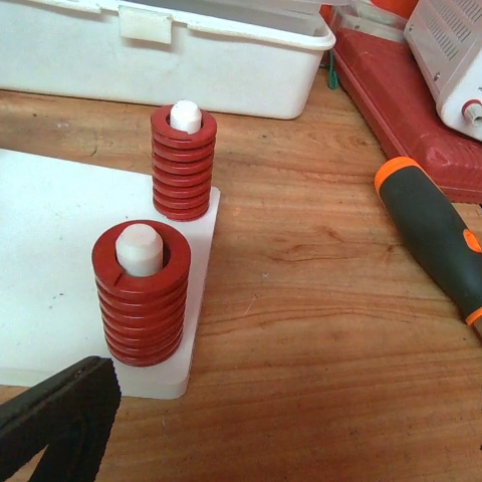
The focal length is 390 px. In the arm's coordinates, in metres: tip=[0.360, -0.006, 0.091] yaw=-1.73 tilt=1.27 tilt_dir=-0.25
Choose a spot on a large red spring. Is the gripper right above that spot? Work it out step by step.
Large red spring: pixel (143, 308)
Going straight down, the gripper lands at: (249, 466)
Gap right in the image ≈ -0.046 m
Gap up in the image ≈ 0.027 m
Image right, in the arm's axes = (cos(yaw), sin(yaw)) = (cos(-1.73), sin(-1.73)) = (-0.159, -0.987)
Image up, in the arm's axes = (-sin(yaw), cos(yaw)) = (0.987, -0.159)
Move = gap right · image right + gap up · image up = -0.046 · (-0.159, -0.987) + 0.027 · (0.987, -0.159) = (0.034, 0.041) m
Target = tip + move = (0.360, -0.006) + (0.034, 0.041) = (0.394, 0.035) m
Distance to move = √(0.034² + 0.041²) = 0.053 m
Lined up (within 0.02 m)? 0.053 ≥ 0.02, so no
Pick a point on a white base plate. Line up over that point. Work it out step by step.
White base plate: pixel (46, 208)
Going straight down, the gripper lands at: (249, 466)
Gap right in the image ≈ -0.114 m
Gap up in the image ≈ 0.100 m
Image right, in the arm's axes = (cos(yaw), sin(yaw)) = (cos(-1.73), sin(-1.73)) = (-0.159, -0.987)
Image up, in the arm's axes = (-sin(yaw), cos(yaw)) = (0.987, -0.159)
Move = gap right · image right + gap up · image up = -0.114 · (-0.159, -0.987) + 0.100 · (0.987, -0.159) = (0.117, 0.097) m
Target = tip + move = (0.360, -0.006) + (0.117, 0.097) = (0.477, 0.091) m
Distance to move = √(0.117² + 0.097²) = 0.152 m
Already lined up (within 0.02 m)? 0.152 ≥ 0.02, so no
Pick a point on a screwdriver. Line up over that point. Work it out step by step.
Screwdriver: pixel (437, 238)
Going straight down, the gripper lands at: (249, 466)
Gap right in the image ≈ 0.095 m
Gap up in the image ≈ 0.120 m
Image right, in the arm's axes = (cos(yaw), sin(yaw)) = (cos(-1.73), sin(-1.73)) = (-0.159, -0.987)
Image up, in the arm's axes = (-sin(yaw), cos(yaw)) = (0.987, -0.159)
Move = gap right · image right + gap up · image up = 0.095 · (-0.159, -0.987) + 0.120 · (0.987, -0.159) = (0.103, -0.113) m
Target = tip + move = (0.360, -0.006) + (0.103, -0.113) = (0.463, -0.119) m
Distance to move = √(0.103² + (-0.113)²) = 0.153 m
Already lined up (within 0.02 m)? 0.153 ≥ 0.02, so no
